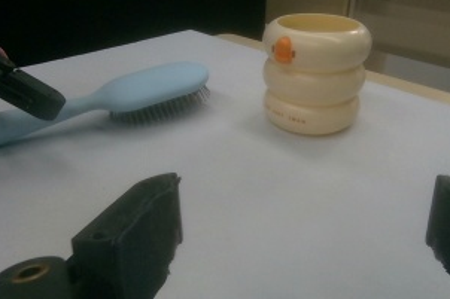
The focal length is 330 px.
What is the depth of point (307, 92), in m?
0.299
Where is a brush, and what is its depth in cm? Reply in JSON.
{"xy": [145, 97], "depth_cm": 32.1}
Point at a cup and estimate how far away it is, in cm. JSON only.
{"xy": [318, 45], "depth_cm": 27.3}
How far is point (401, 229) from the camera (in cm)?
23.1
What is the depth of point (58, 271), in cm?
6.1
